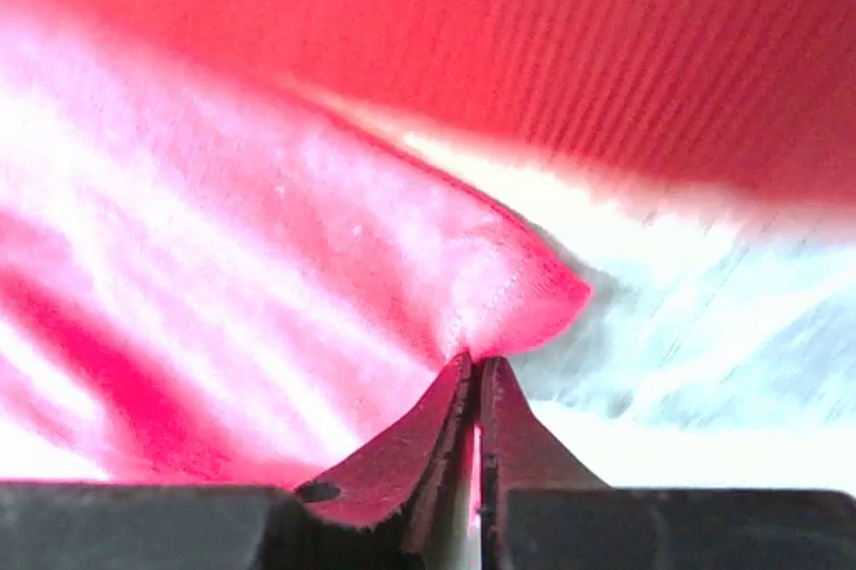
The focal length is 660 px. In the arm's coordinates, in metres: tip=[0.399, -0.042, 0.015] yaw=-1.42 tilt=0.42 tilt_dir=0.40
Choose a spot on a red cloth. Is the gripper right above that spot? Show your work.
Red cloth: pixel (211, 285)
Spot straight below the gripper: (480, 365)
Gap right in the picture: about -0.061 m
Gap up in the picture: about 0.018 m
Picture right, in the arm's axes = (cos(yaw), sin(yaw)) = (cos(-1.42), sin(-1.42)) = (0.150, -0.989)
Picture up, in the arm's axes = (-sin(yaw), cos(yaw)) = (0.989, 0.150)
Move = gap right * picture right + gap up * picture up = -0.061 * (0.150, -0.989) + 0.018 * (0.989, 0.150) = (0.009, 0.063) m
Goal = tip + move = (0.399, -0.042) + (0.009, 0.063) = (0.408, 0.021) m
Length of the move = sqrt(0.009^2 + 0.063^2) = 0.064 m
Lined up (within 0.02 m)? 0.064 >= 0.02, so no
